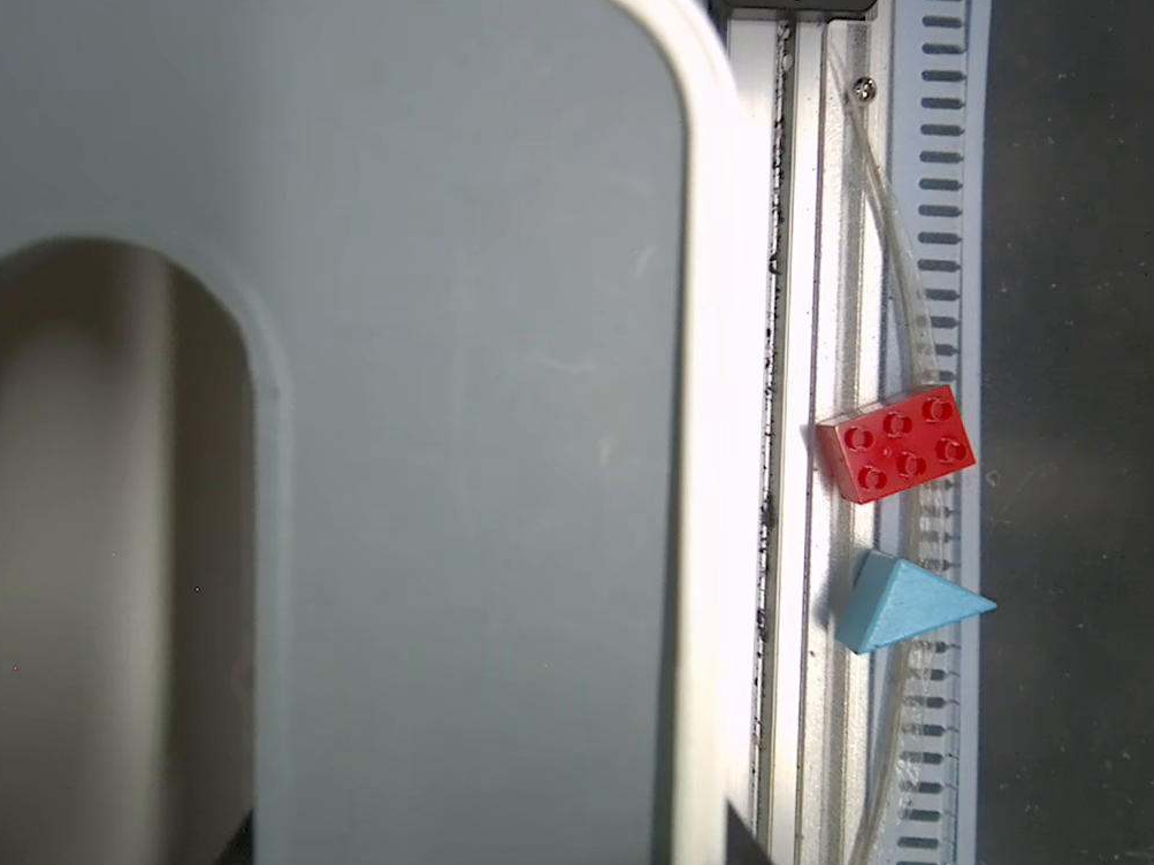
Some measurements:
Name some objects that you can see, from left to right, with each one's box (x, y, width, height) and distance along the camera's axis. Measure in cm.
red toy brick: [817, 385, 159, 119], 31.1 cm
light blue triangular block: [836, 552, 160, 103], 30.1 cm

